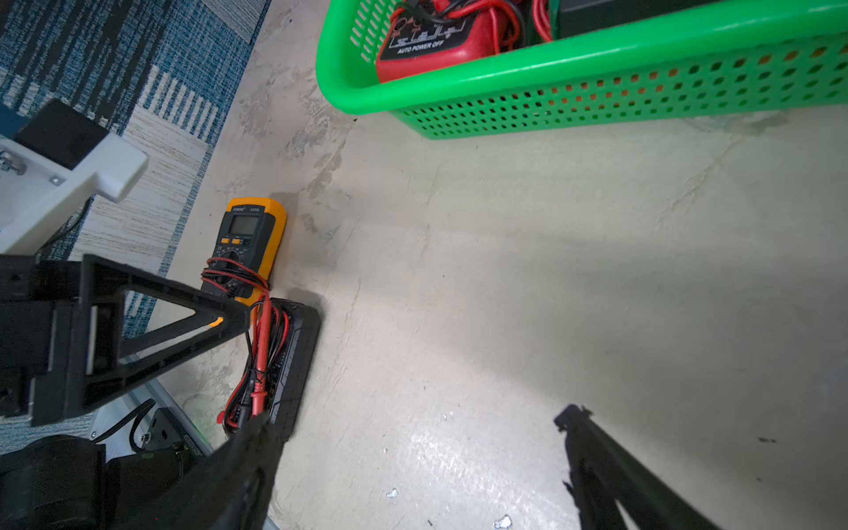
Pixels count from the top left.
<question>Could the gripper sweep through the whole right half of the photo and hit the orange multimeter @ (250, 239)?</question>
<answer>no</answer>
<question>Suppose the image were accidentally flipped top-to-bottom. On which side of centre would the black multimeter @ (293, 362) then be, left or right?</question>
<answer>left</answer>
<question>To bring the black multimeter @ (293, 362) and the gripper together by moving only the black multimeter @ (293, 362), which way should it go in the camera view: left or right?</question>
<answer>right</answer>
